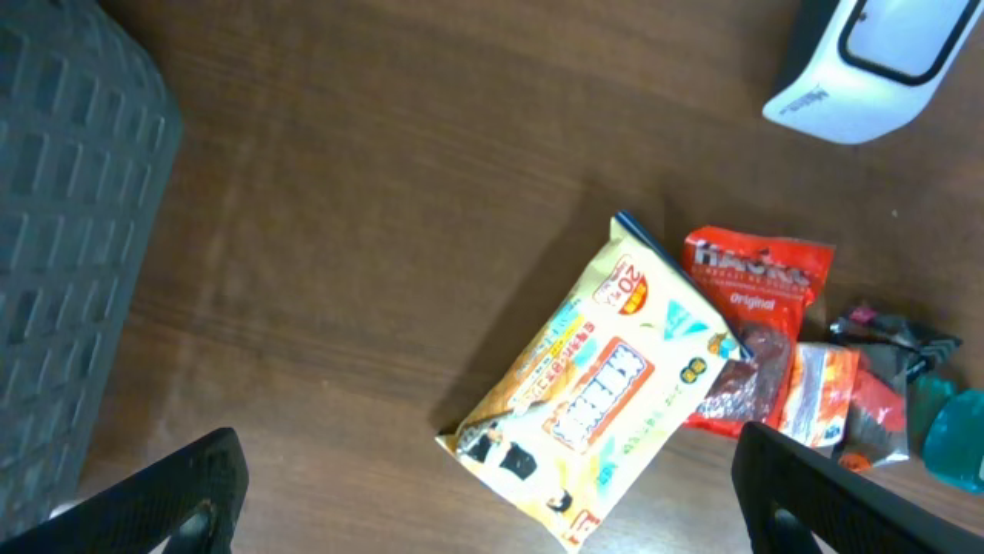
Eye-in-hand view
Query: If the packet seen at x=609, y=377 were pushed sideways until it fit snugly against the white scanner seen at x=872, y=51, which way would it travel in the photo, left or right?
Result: right
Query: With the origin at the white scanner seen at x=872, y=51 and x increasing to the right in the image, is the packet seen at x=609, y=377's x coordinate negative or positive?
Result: negative
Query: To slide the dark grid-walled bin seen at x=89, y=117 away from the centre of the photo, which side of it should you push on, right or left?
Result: right
